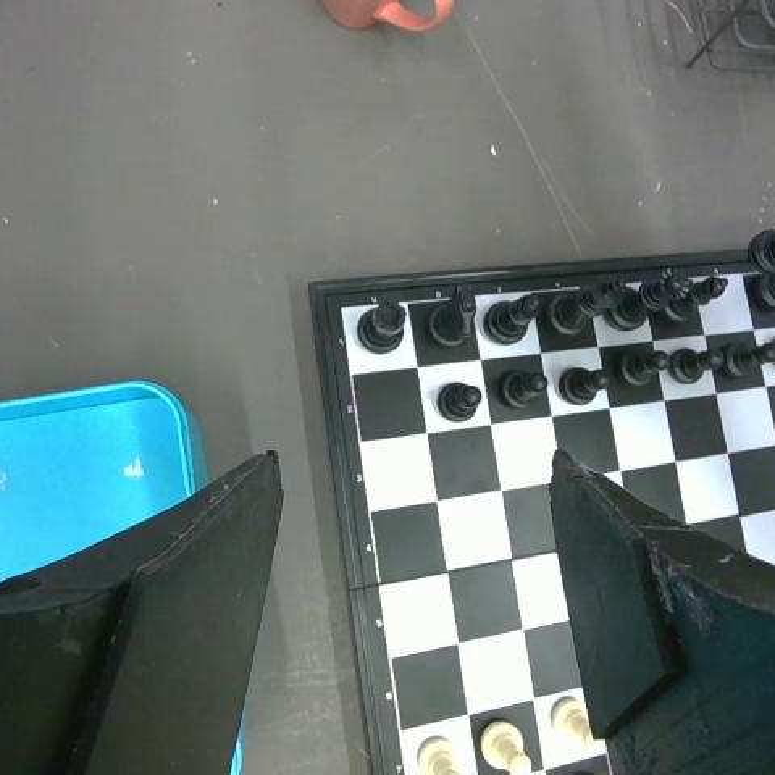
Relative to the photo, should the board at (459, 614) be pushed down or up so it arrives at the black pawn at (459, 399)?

up

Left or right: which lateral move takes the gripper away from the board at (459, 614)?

left

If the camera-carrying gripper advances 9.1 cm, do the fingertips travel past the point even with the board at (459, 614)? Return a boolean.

true

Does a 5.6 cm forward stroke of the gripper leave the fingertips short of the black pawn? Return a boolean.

true

